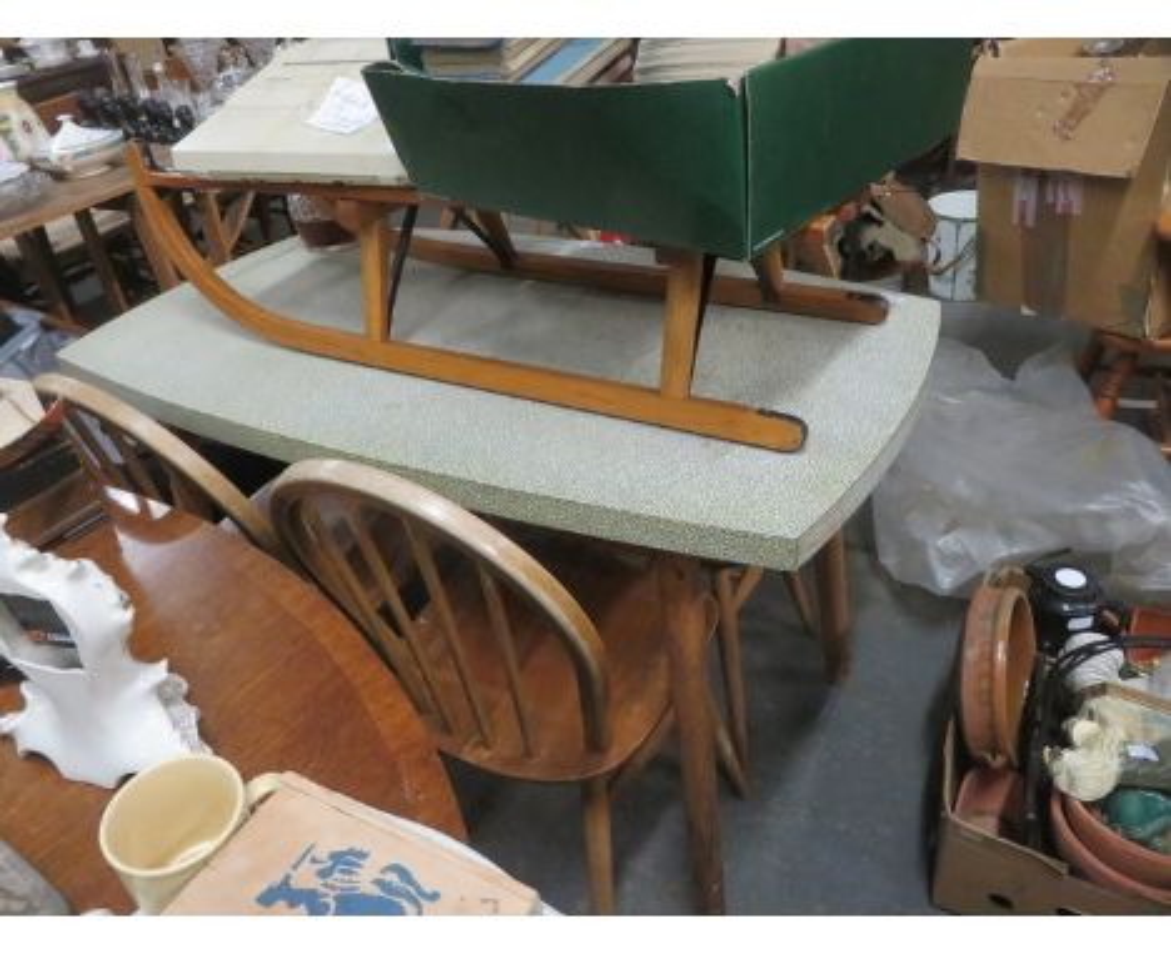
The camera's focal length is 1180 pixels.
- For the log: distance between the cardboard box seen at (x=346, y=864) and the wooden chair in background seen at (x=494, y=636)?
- around 2.1 feet
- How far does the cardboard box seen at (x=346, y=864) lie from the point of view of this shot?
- around 2.4 feet
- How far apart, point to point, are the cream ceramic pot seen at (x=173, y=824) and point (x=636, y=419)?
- around 2.1 feet
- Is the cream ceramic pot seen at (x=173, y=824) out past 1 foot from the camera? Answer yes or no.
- yes
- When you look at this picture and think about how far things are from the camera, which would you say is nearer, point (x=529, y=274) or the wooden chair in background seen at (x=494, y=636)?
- the wooden chair in background seen at (x=494, y=636)
